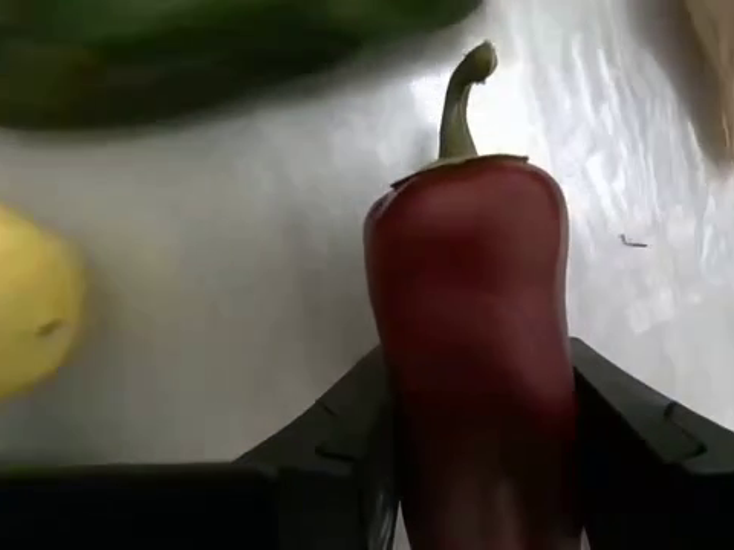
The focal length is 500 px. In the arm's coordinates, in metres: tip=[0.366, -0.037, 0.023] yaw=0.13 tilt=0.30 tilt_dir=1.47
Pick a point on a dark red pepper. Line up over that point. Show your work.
Dark red pepper: at (470, 327)
Where the gripper would land: (475, 361)
Gap right in the image ≈ -0.007 m
Gap up in the image ≈ 0.014 m
Image right, in the arm's axes = (cos(yaw), sin(yaw)) = (cos(0.13), sin(0.13)) = (0.992, 0.130)
Image up, in the arm's axes = (-sin(yaw), cos(yaw)) = (-0.130, 0.992)
Move = gap right × image right + gap up × image up = -0.007 × (0.992, 0.130) + 0.014 × (-0.130, 0.992) = (-0.009, 0.013) m
Target = tip + move = (0.366, -0.037) + (-0.009, 0.013) = (0.357, -0.024) m
Distance to move = √((-0.009)² + 0.013²) = 0.016 m
Already lined up (within 0.02 m)? 0.016 < 0.02, so yes
